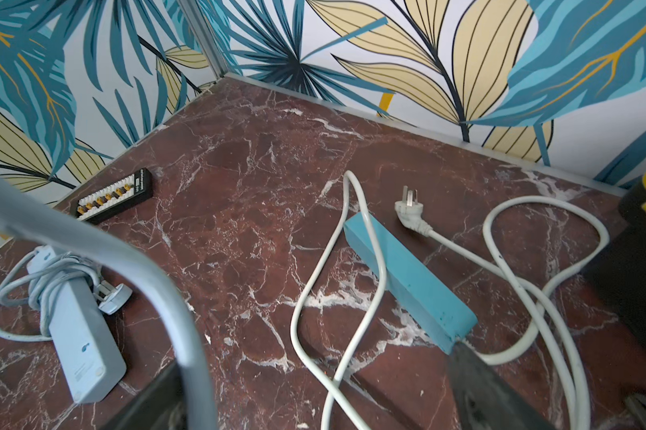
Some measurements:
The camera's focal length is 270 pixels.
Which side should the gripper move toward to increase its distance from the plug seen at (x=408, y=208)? Left.
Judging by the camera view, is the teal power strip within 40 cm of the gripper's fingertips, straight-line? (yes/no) Yes.
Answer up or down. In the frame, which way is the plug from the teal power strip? Up.
